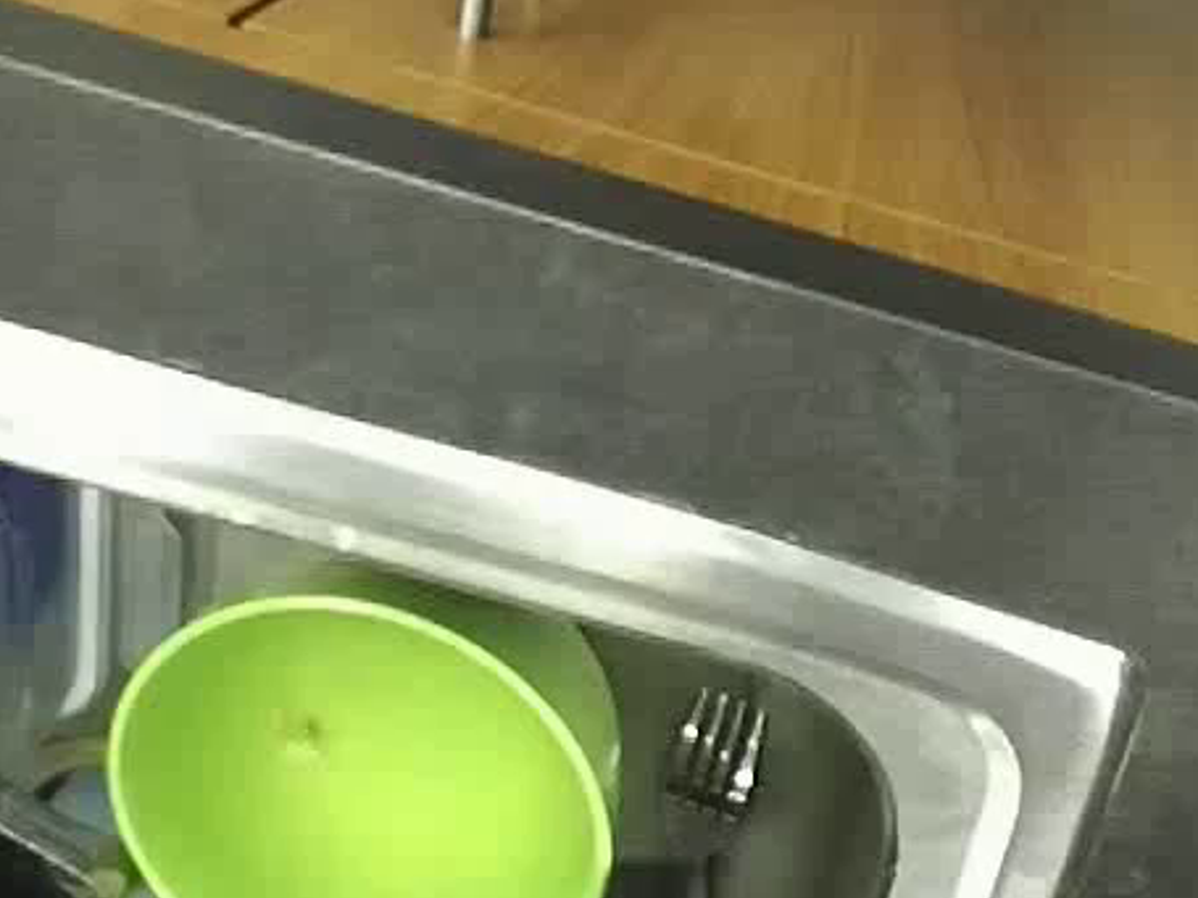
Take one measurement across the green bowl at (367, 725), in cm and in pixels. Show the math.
True size ≈ 14.7 cm
Edge pixels: (111, 728), (612, 853)
Apparent size = √((612 − 111)² + (853 − 728)²) = 516 px
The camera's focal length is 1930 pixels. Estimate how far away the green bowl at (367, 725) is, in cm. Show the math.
Depth = focal length × true size ÷ apparent size = 1930 × 14.7 ÷ 516 = 55.0 cm
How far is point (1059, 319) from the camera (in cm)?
42.3
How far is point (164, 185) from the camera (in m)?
0.409
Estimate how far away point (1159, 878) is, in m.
0.476
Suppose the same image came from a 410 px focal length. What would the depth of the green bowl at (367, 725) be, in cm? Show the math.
Depth = focal length × true size ÷ apparent size = 410 × 14.7 ÷ 516 = 11.7 cm
